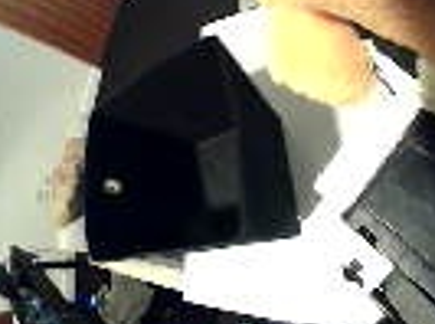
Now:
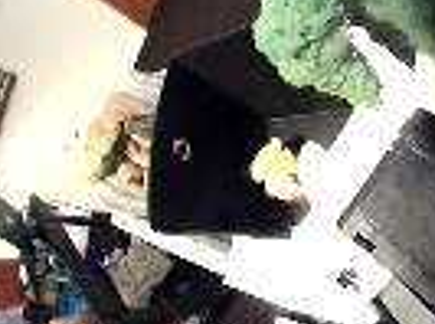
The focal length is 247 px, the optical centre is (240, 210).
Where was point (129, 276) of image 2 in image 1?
[115, 310]
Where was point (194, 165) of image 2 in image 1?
[129, 194]
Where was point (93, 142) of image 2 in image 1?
[58, 188]
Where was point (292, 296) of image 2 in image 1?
[243, 300]
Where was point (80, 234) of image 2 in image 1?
[64, 277]
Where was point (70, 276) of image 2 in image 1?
[55, 316]
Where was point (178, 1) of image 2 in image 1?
[125, 38]
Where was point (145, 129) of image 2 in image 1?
hidden
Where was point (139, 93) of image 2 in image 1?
hidden
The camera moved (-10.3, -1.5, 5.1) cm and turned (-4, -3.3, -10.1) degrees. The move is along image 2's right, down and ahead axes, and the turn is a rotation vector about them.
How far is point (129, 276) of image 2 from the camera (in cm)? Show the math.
Same point in image 1: (115, 310)
Lens distortion: too large to triangulate
Depth by eye ≈ 133.3 cm
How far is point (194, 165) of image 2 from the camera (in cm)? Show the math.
Same point in image 1: (129, 194)
Lens distortion: too large to triangulate
Depth by eye ≈ 40.3 cm
